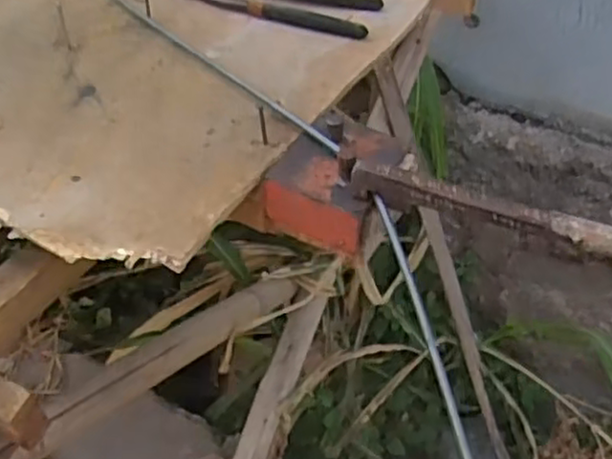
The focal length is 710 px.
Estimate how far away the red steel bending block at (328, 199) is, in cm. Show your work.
Endpoints: (355, 122), (298, 240)
Real size ≈ 11.2 cm
Apparent size = √((355 − 298)² + (240 − 122)²) = 131 px
Depth = focal length × real size ÷ apparent size = 710 × 11.2 ÷ 131 = 60.7 cm
